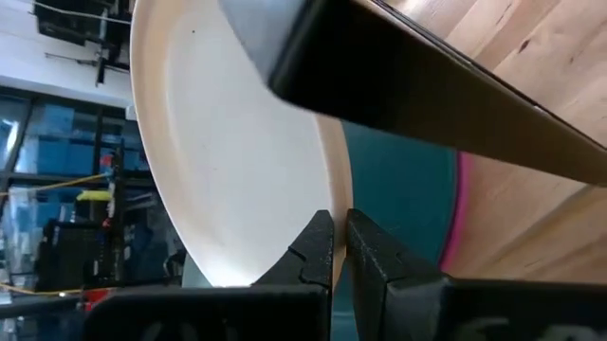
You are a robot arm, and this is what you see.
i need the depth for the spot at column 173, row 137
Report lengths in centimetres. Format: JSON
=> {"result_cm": 22.2}
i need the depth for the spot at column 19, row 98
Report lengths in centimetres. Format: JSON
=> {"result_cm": 372.4}
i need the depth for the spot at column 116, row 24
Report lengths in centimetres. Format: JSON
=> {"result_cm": 308.7}
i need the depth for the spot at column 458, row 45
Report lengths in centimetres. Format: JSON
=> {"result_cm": 20.9}
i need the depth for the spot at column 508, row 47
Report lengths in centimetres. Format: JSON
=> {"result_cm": 18.3}
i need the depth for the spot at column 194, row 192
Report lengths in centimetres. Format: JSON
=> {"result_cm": 22.1}
